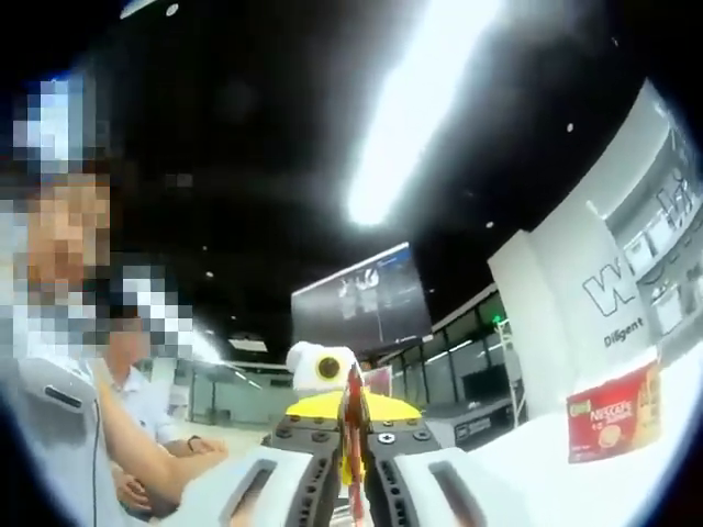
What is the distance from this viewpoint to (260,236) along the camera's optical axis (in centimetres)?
237.0

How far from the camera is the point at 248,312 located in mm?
3632

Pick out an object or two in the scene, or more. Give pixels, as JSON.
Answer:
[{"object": "box", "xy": [615, 412]}]

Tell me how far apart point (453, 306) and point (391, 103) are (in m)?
3.412

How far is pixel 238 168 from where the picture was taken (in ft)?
5.586

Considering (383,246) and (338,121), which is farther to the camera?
(383,246)

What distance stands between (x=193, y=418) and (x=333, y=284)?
18.314 feet

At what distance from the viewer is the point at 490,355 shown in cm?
314.2

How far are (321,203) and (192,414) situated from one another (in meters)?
5.423

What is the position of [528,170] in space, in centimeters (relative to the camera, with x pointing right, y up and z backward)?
(180.0, 117.0, -165.1)

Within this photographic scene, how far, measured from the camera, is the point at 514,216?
7.071ft

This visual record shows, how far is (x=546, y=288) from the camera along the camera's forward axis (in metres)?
1.842

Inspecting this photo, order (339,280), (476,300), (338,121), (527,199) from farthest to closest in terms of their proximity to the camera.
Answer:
1. (476,300)
2. (527,199)
3. (338,121)
4. (339,280)

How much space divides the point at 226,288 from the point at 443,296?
10.912 ft

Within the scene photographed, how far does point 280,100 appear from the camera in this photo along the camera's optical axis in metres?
1.268

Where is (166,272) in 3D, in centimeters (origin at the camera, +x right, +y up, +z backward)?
(-283.6, 18.2, -268.9)

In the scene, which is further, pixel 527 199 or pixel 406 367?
pixel 406 367

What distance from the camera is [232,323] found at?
3.930 meters
